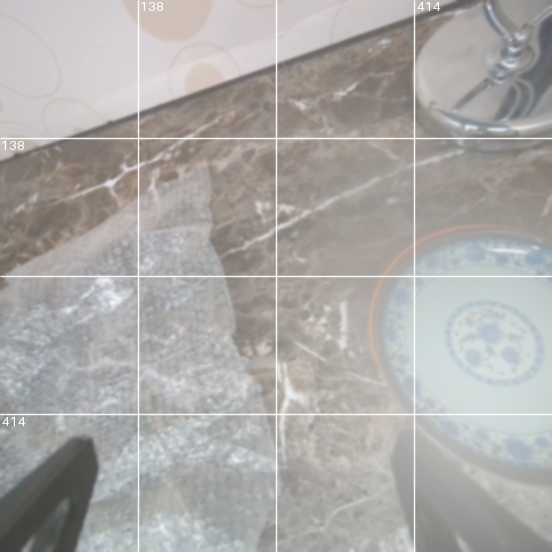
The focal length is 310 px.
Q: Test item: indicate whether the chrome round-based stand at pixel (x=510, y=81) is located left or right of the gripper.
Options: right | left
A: right
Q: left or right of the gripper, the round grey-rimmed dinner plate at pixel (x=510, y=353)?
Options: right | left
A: right
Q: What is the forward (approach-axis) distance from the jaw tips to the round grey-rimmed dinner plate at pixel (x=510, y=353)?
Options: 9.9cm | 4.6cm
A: 9.9cm
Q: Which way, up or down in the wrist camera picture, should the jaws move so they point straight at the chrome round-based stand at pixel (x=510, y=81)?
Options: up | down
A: up
